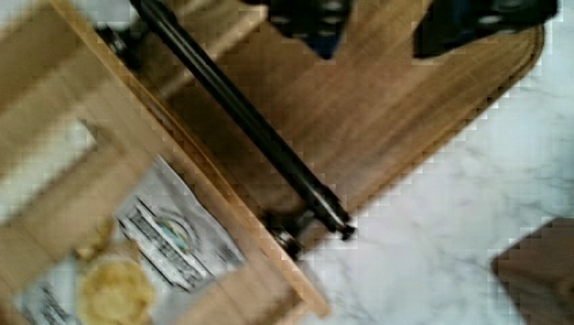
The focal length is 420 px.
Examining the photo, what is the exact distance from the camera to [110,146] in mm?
413

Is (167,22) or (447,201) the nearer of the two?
(167,22)

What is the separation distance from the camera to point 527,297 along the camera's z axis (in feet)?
1.227

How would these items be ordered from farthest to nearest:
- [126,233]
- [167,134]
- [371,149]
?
[371,149] > [126,233] > [167,134]

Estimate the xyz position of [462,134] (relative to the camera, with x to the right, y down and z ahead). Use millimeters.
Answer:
(176, -24, 436)

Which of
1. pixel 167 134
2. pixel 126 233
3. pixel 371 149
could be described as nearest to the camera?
pixel 167 134

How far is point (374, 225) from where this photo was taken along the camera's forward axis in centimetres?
43.1

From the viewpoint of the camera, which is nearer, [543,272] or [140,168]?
[543,272]

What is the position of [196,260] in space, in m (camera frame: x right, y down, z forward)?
(-0.086, 0.091, 0.372)

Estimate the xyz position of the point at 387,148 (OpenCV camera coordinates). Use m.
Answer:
(0.096, -0.010, 0.423)

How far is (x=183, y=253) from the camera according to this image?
1.217 feet

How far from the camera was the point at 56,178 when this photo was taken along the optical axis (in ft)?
1.263

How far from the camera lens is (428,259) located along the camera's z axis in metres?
0.428

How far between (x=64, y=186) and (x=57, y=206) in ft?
0.067

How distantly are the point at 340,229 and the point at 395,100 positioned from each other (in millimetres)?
157

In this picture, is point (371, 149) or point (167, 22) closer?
point (167, 22)

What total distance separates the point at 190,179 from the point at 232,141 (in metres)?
0.059

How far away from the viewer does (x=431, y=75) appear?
42.8cm

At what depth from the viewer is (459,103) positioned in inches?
16.71

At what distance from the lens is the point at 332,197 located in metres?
0.352

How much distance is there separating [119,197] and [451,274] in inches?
13.37

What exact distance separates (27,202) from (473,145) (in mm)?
432

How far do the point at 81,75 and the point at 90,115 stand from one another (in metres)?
0.041
